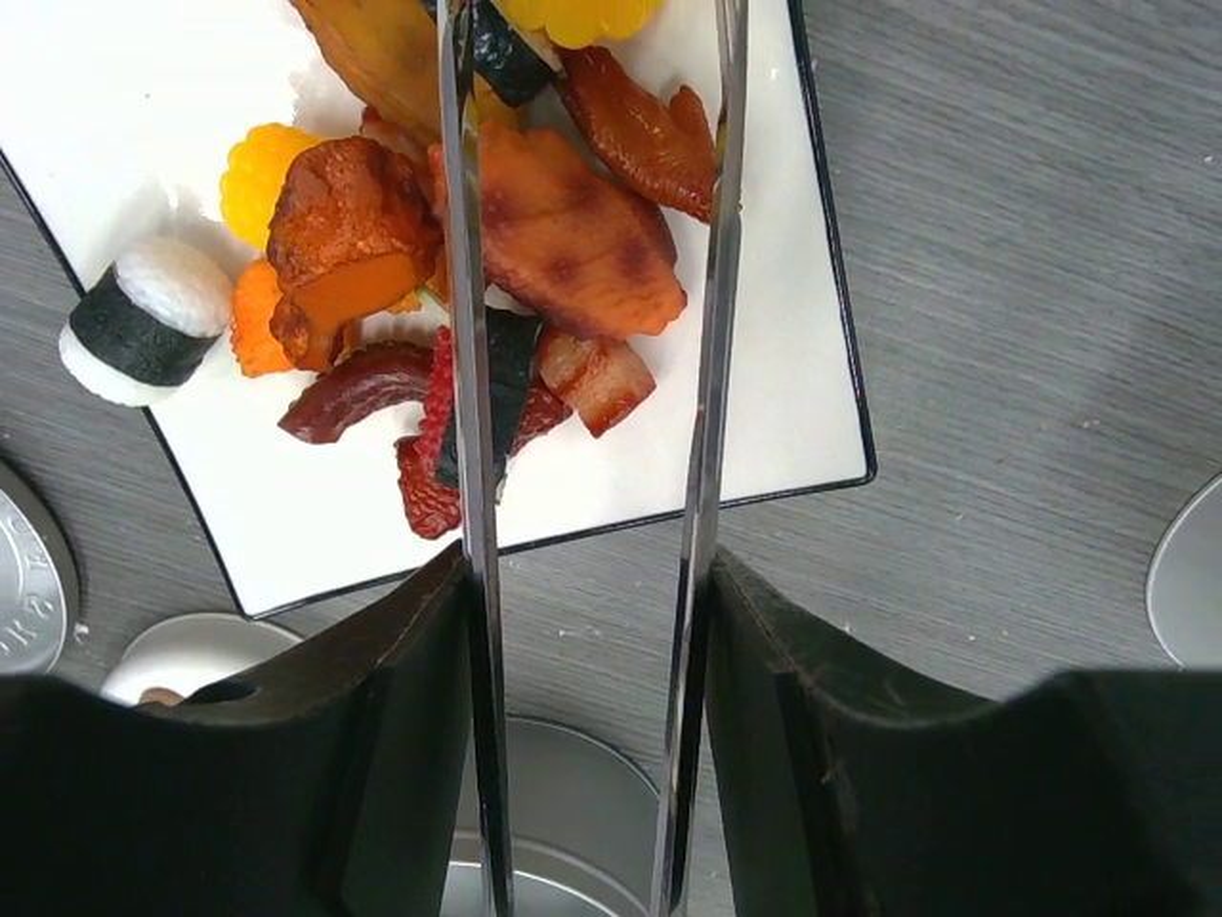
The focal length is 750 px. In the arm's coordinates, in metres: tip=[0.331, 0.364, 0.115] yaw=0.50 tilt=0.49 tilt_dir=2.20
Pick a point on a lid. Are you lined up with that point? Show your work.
Lid: at (41, 587)
Spot straight below the gripper: (611, 437)
Gap right in the picture ≈ -0.223 m
Gap up in the picture ≈ -0.078 m
Picture right, in the arm's axes = (cos(yaw), sin(yaw)) = (cos(0.50), sin(0.50)) = (0.878, 0.479)
Picture up, in the arm's axes = (-sin(yaw), cos(yaw)) = (-0.479, 0.878)
Move = gap right × picture right + gap up × picture up = -0.223 × (0.878, 0.479) + (-0.078) × (-0.479, 0.878) = (-0.158, -0.175) m
Target = tip + move = (0.331, 0.364) + (-0.158, -0.175) = (0.173, 0.189) m
Distance to move = √((-0.158)² + (-0.175)²) = 0.236 m
Lined up (within 0.02 m)? 0.236 ≥ 0.02, so no
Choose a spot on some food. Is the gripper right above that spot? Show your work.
Food: at (146, 325)
Spot straight below the gripper: (611, 437)
Gap right in the picture ≈ -0.122 m
Gap up in the picture ≈ 0.034 m
Picture right, in the arm's axes = (cos(yaw), sin(yaw)) = (cos(0.50), sin(0.50)) = (0.878, 0.479)
Picture up, in the arm's axes = (-sin(yaw), cos(yaw)) = (-0.479, 0.878)
Move = gap right × picture right + gap up × picture up = -0.122 × (0.878, 0.479) + 0.034 × (-0.479, 0.878) = (-0.123, -0.029) m
Target = tip + move = (0.331, 0.364) + (-0.123, -0.029) = (0.208, 0.335) m
Distance to move = √((-0.123)² + (-0.029)²) = 0.126 m
Lined up (within 0.02 m)? 0.126 ≥ 0.02, so no
